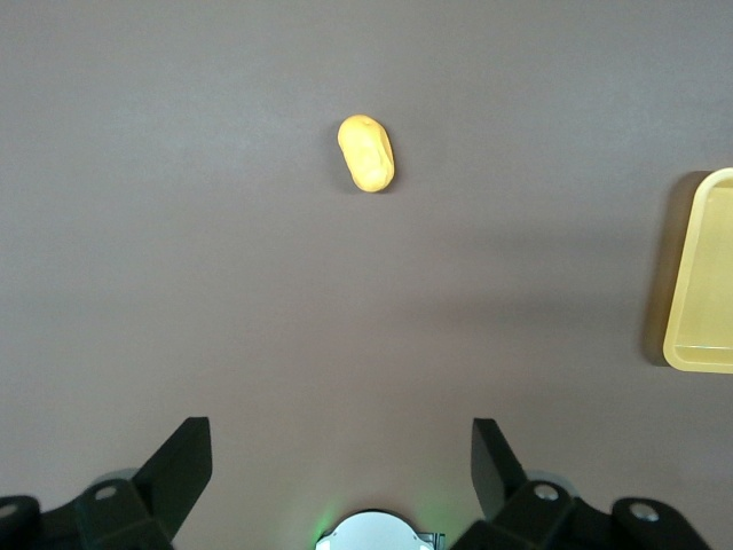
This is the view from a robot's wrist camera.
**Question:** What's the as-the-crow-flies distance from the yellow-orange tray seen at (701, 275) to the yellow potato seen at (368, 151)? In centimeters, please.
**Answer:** 45.6 cm or so.

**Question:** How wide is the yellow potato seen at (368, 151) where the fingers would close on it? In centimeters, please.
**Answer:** Probably around 5.6 cm.

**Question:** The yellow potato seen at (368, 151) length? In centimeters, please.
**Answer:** I make the yellow potato seen at (368, 151) about 8.8 cm.

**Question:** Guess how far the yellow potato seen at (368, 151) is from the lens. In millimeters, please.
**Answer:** It's 500 mm away.

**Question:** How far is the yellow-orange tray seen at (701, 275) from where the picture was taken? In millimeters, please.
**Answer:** Somewhere near 566 mm.

